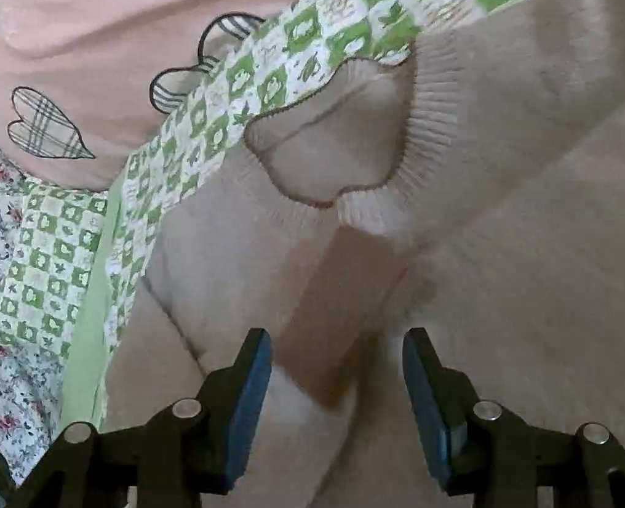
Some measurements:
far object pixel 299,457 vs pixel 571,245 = pixel 299,457
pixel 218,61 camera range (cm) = 37.5
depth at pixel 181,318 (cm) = 27.3
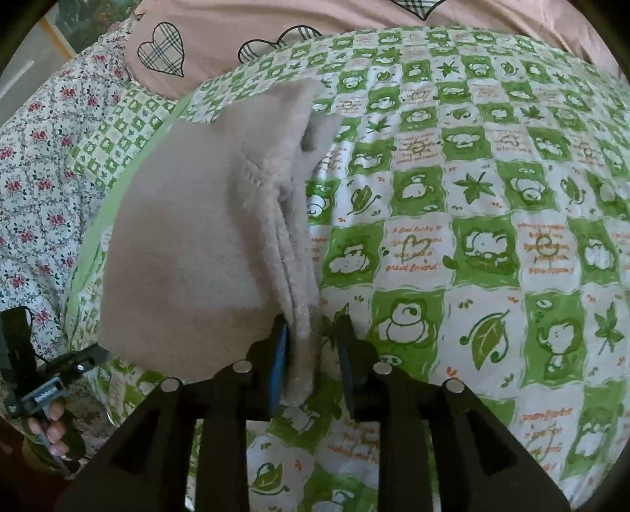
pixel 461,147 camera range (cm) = 14.3
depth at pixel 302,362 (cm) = 11.2
